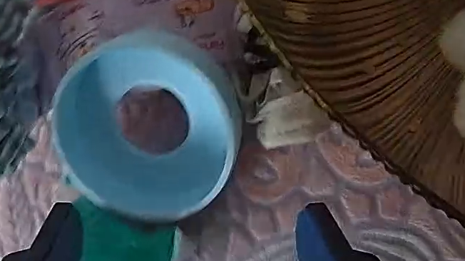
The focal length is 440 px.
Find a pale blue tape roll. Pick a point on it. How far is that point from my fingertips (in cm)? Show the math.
Where the fingertips would meet: at (185, 212), depth ≈ 12.9 cm
Pale blue tape roll: at (121, 177), depth ≈ 16.5 cm
Ahead = object depth − fingertip depth = 16.5 − 12.9 = 3.6 cm
Right of the fingertips ≈ -2.4 cm
Down from the fingertips ≈ -0.3 cm
Total distance = √(ahead² + right² + down²) = √(3.6² + (-2.4)² + (-0.3)²) = 4.3 cm
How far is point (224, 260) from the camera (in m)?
0.167
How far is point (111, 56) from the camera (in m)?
0.154
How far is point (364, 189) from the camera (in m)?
0.147
